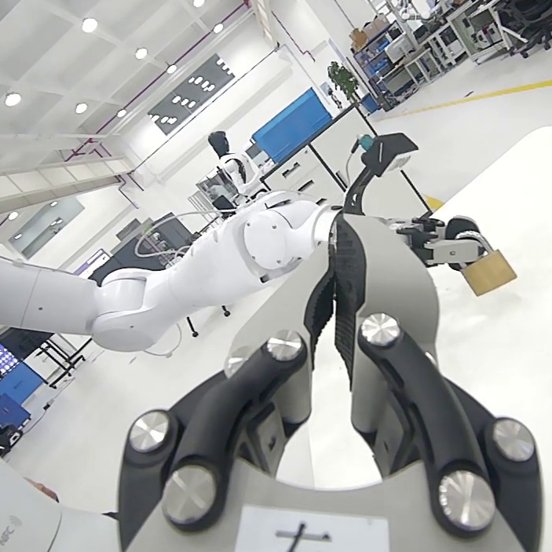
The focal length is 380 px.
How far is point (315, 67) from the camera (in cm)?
594.1
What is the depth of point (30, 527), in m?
0.314
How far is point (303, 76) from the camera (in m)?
6.026
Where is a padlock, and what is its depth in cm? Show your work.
Position in the image: (490, 273)
Opposite edges: (468, 283), (508, 263)
Apparent size = √((508 − 468)² + (283 − 263)²) = 45 px
True size ≈ 4.2 cm
Distance = focal length × true size / apparent size = 380 × 4.2 / 45 = 35.5 cm
